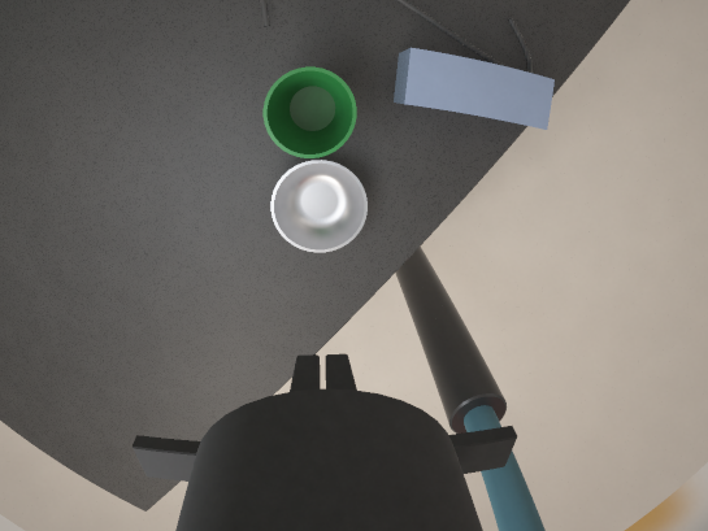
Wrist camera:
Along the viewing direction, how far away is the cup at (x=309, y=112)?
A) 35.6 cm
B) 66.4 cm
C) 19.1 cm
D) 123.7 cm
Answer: A
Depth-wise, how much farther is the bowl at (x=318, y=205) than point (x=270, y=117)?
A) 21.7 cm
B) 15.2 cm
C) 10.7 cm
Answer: C
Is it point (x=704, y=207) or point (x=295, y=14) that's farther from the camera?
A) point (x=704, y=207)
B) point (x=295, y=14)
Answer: A
